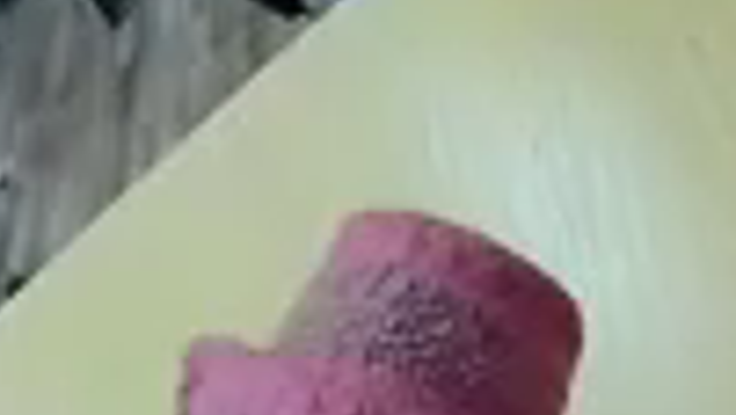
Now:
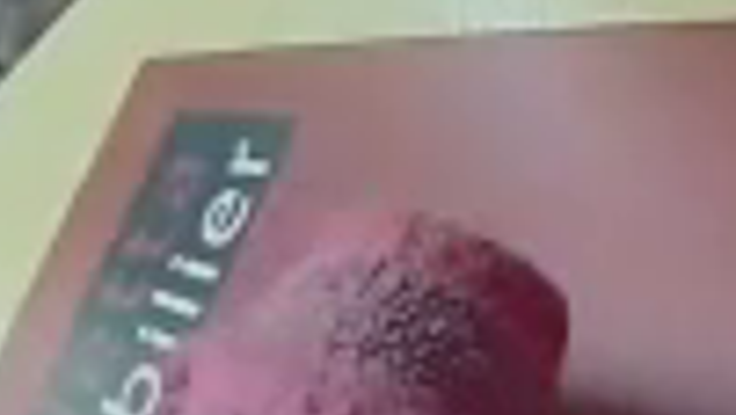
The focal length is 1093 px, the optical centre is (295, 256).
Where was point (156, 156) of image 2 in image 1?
out of view
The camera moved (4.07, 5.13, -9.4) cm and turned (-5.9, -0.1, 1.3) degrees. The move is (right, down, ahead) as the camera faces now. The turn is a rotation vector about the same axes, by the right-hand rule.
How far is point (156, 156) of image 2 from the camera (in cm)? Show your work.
In image 1: out of view, so can't triangulate
Estimated depth ≈ 24.1 cm
